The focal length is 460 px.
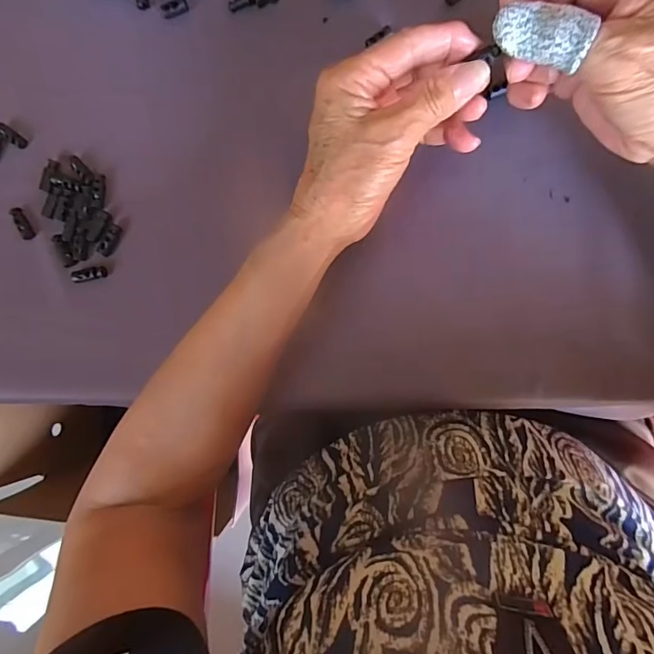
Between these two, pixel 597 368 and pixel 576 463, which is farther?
pixel 576 463

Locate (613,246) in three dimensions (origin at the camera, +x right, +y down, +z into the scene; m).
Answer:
(0.180, -0.051, 0.287)

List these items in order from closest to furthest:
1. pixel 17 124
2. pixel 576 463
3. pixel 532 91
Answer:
pixel 532 91 → pixel 576 463 → pixel 17 124

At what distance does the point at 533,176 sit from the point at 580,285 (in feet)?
0.252

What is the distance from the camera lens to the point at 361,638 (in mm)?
204

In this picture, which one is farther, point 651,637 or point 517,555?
point 517,555

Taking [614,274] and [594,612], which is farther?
[614,274]

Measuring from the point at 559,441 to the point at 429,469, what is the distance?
0.341ft

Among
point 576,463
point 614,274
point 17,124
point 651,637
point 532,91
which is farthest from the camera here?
point 17,124

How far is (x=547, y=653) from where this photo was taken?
0.199 metres

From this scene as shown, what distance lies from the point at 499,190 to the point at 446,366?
0.120 metres

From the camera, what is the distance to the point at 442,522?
280 mm

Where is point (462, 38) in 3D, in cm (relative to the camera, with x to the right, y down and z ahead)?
(6.8, -14.6, 23.1)

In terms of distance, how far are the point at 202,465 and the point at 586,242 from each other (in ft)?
0.926

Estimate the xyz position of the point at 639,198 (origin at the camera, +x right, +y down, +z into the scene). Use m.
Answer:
(0.191, -0.078, 0.279)

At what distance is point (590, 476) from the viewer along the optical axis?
31.3cm

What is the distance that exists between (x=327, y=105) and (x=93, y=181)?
0.651 feet

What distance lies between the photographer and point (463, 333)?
30.4cm

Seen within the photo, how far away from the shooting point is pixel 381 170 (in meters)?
0.238

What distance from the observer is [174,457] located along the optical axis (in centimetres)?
27.9

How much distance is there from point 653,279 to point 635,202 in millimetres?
49

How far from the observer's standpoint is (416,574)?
23.6 centimetres

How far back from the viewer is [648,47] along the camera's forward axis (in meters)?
0.197
